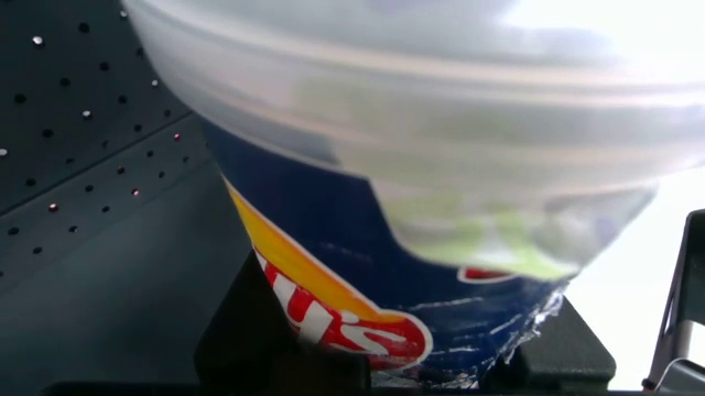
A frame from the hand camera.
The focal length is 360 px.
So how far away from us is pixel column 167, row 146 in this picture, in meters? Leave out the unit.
0.298

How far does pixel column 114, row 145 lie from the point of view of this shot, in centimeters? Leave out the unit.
26.0

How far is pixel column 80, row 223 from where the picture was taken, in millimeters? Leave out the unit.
267

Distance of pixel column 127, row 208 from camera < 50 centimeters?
Yes

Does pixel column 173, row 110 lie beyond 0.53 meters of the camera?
No

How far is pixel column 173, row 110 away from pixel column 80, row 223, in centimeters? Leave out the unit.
11.0

